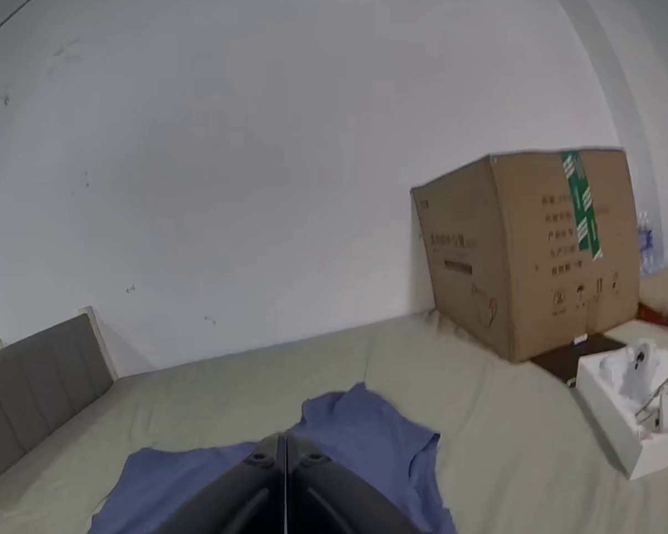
Input: Say which is nearer to the lens: point column 223, row 329 or point column 508, row 160. Answer in a sentence.
Output: Point column 508, row 160 is closer to the camera.
Input: How far is point column 13, row 286 located from point column 223, row 329? Tell me briefly.
Output: Estimated: 133 centimetres.
Input: What's the camera's distance to point column 13, row 286? Answer in a sentence.
Output: It's roughly 112 centimetres from the lens.
Input: camera to point column 456, row 101 distance pls
Tell me briefly.
Output: Maybe 121 centimetres.
Input: Is it the case that point column 543, row 350 is closer to the camera than point column 308, row 296?
Output: yes
